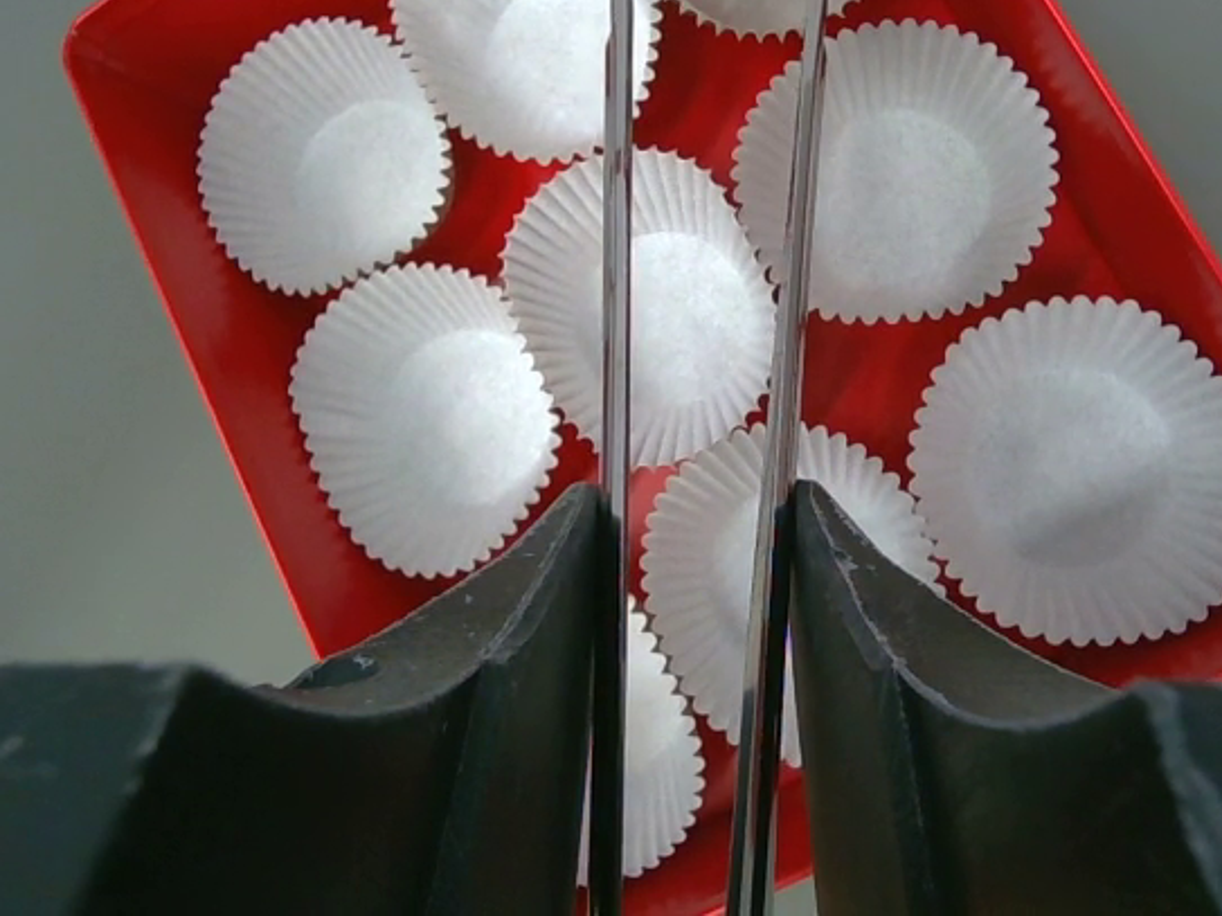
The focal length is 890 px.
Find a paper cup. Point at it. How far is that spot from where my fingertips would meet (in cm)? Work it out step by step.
Where the fingertips would meet: pixel (698, 503), depth ~ 14.9 cm
Paper cup: pixel (1092, 487), depth ~ 20.5 cm
Ahead = object depth - fingertip depth = 20.5 - 14.9 = 5.6 cm
Right of the fingertips ~ 9.1 cm
Down from the fingertips ~ 0.4 cm
Total distance = sqrt(ahead**2 + right**2 + down**2) = sqrt(5.6**2 + 9.1**2 + 0.4**2) = 10.7 cm
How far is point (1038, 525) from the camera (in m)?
0.206
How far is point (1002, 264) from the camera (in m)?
0.203
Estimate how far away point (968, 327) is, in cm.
21.9
